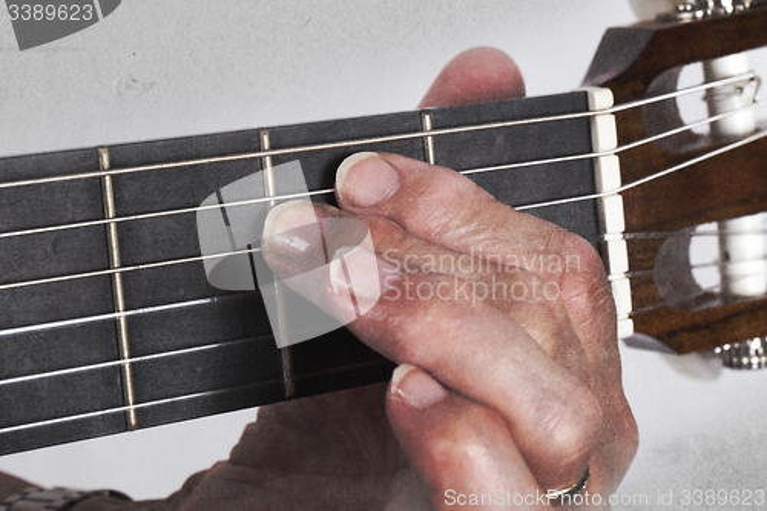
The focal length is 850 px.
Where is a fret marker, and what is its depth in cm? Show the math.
Location: (117, 292)
Edges: (102, 148), (132, 427)
Apparent span = sqrt((132 - 102)^2 + (427 - 148)^2) = 281 px
True span: about 5.4 cm
Depth = focal length * true span / apparent span = 850 * 5.4 / 281 = 16.3 cm
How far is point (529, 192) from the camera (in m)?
0.18
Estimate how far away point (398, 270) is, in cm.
15.4
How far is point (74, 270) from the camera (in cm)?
16.0
